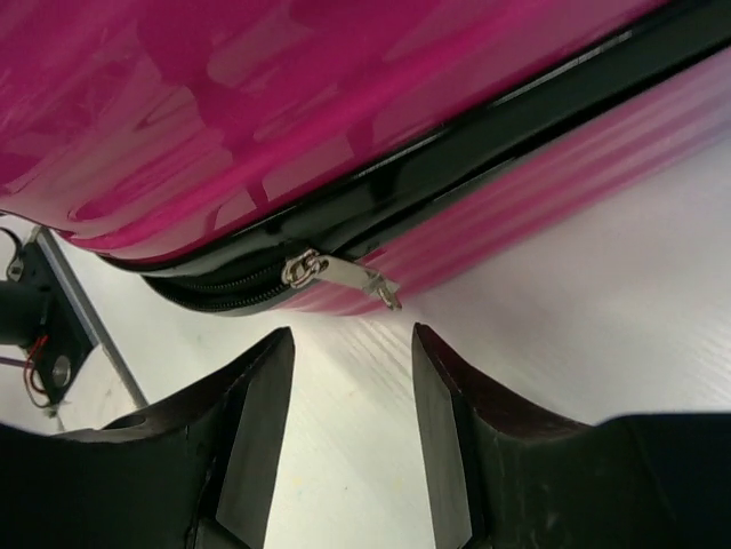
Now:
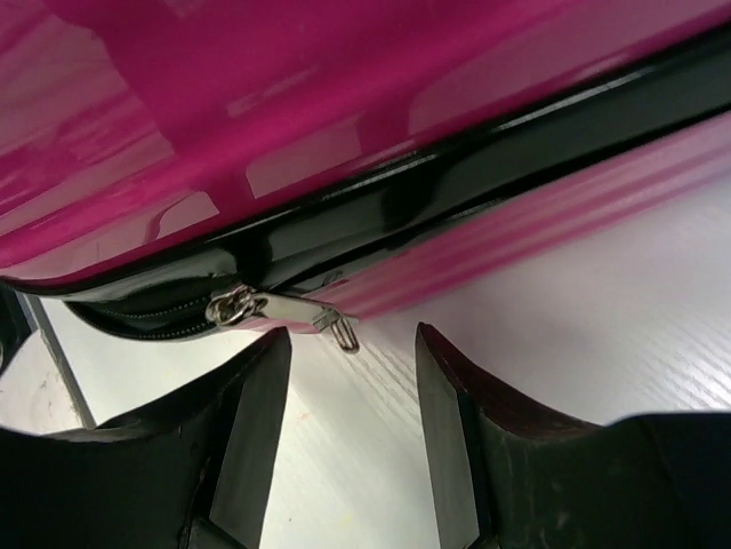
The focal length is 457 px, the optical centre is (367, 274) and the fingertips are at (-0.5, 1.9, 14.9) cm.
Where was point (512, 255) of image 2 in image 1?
[529, 228]
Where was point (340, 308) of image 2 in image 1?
[384, 275]
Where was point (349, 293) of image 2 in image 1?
[388, 264]
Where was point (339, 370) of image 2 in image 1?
[379, 346]
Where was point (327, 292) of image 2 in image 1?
[372, 260]
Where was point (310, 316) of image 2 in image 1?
[359, 281]
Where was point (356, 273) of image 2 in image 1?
[389, 244]
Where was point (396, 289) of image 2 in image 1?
[429, 261]
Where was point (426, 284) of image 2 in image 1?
[454, 256]
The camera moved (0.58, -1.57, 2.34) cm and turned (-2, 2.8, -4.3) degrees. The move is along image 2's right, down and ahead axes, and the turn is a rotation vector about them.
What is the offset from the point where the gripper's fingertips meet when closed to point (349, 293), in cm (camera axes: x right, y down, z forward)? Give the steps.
Match in image 1: (388, 264)
Lens distortion: small
Corrected for the turn = (388, 264) rotated by (2, -2.8, 4.3) degrees = (367, 249)
Disparity in y = 249 - 293 = -44 px
Pixels from centre = 249 - 274 = -25 px
Depth = (focal length * move down - pixels from centre * move ahead) / disparity = (457 * (-1.57) - (-25) * 2.34) / (-44) = (-717.49 - (-58.5)) / (-44) = -658.99 / (-44) = 15.0 cm
Right of the camera = (x - centre x) * depth / focal length = (349 - 367) * 15.0 / 457 = -0.6 cm
Down from the camera = (y - centre y) * depth / focal length = (293 - 274) * 15.0 / 457 = 0.6 cm
Offset = (right, down, depth) - fingertips = (-0.6, 0.6, 15.0) - (-0.5, 1.9, 14.9) = (-0.1, -1.3, 0.1) cm
If I closed now, would that point be between the fingertips? maybe
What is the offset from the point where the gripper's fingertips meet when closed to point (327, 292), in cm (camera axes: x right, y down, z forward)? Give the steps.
Match in image 1: (372, 260)
Lens distortion: small
Corrected for the turn = (372, 260) rotated by (2, -2.8, 4.3) degrees = (351, 244)
Disparity in y = 244 - 292 = -48 px
Pixels from centre = 244 - 274 = -30 px
Depth = (focal length * move down - pixels from centre * move ahead) / disparity = (457 * (-1.57) - (-30) * 2.34) / (-48) = (-717.49 - (-70.2)) / (-48) = -647.29 / (-48) = 13.5 cm
Right of the camera = (x - centre x) * depth / focal length = (327 - 367) * 13.5 / 457 = -1.2 cm
Down from the camera = (y - centre y) * depth / focal length = (292 - 274) * 13.5 / 457 = 0.5 cm
Offset = (right, down, depth) - fingertips = (-1.2, 0.5, 13.5) - (-0.5, 1.9, 14.9) = (-0.7, -1.4, -1.4) cm
If I closed now, would that point be between the fingertips? no
